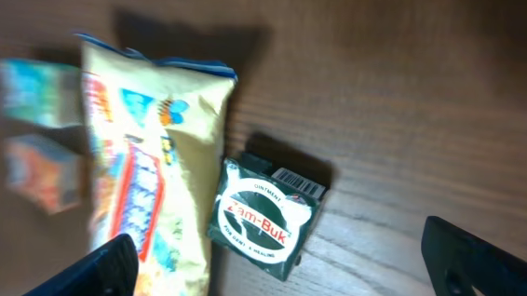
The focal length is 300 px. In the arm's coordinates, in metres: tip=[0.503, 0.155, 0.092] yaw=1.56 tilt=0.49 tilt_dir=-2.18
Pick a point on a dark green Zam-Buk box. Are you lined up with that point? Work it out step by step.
Dark green Zam-Buk box: pixel (268, 198)
Where the gripper would land: (335, 173)
Gap right in the image ≈ -0.035 m
Gap up in the image ≈ -0.013 m
Image right, in the arm's axes = (cos(yaw), sin(yaw)) = (cos(1.56), sin(1.56)) = (0.011, 1.000)
Image up, in the arm's axes = (-sin(yaw), cos(yaw)) = (-1.000, 0.011)
Move = gap right × image right + gap up × image up = -0.035 × (0.011, 1.000) + (-0.013) × (-1.000, 0.011) = (0.013, -0.035) m
New position = tip + move = (0.503, 0.155) + (0.013, -0.035) = (0.516, 0.120) m
Distance to move = √(0.013² + (-0.035)²) = 0.037 m
Lined up (within 0.02 m)? 0.037 ≥ 0.02, so no
